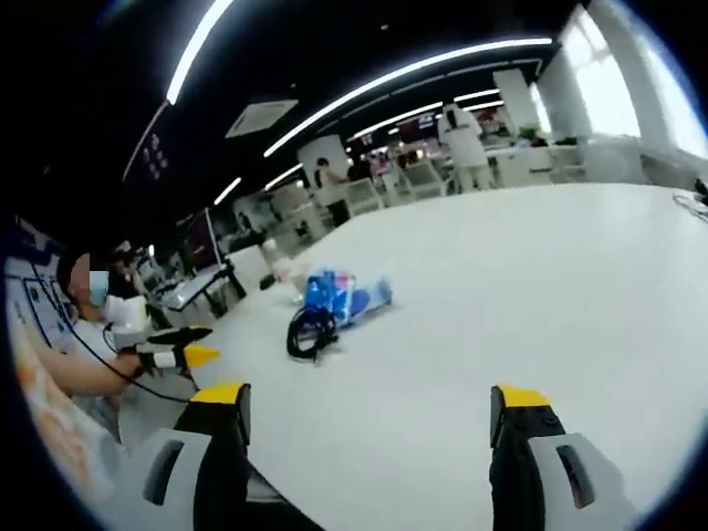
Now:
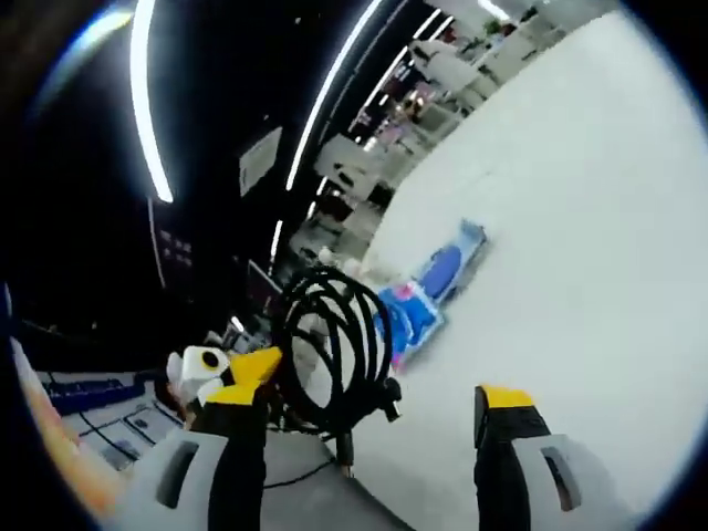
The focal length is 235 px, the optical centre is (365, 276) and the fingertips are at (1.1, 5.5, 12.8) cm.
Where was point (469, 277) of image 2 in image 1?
[366, 321]
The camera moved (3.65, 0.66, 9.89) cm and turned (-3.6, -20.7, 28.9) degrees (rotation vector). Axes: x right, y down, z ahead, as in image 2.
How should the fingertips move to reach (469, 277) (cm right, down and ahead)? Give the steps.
In image 1: (366, 321)
Lens distortion: small
Corrected for the turn = (366, 321) rotated by (3.6, 20.7, -28.9) degrees = (471, 281)
Disparity in y = 281 - 277 = 4 px, too small to triangulate
Depth by eye ≈ 30.0 cm
Right of the camera ≈ 14.3 cm
Down from the camera ≈ 0.1 cm
From the fingertips = (right, down, depth) - fingertips = (14.3, 0.1, 30.0) - (1.1, 5.5, 12.8) = (13.2, -5.4, 17.2) cm
If I closed now, would that point be between the fingertips? no
